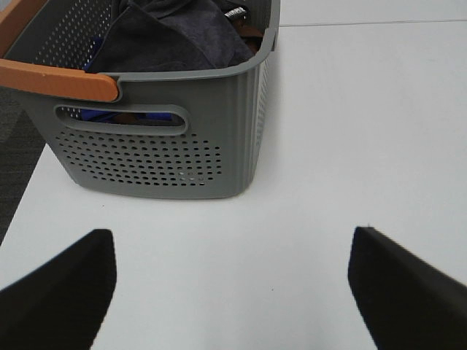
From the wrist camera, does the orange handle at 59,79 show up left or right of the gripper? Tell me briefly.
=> Aligning the TCP with the orange handle at 59,79 requires a shift to the left.
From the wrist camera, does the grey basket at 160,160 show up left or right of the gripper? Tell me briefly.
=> Aligning the TCP with the grey basket at 160,160 requires a shift to the left.
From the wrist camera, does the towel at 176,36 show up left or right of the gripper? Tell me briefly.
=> Aligning the TCP with the towel at 176,36 requires a shift to the left.
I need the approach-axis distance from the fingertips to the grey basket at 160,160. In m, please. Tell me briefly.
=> To be level with the grey basket at 160,160, the gripper must still advance 0.249 m.
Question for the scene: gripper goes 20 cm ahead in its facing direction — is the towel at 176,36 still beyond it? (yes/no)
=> Yes.
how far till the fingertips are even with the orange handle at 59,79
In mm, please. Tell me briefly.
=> The gripper's remaining advance to be level with the orange handle at 59,79 is 194 mm.
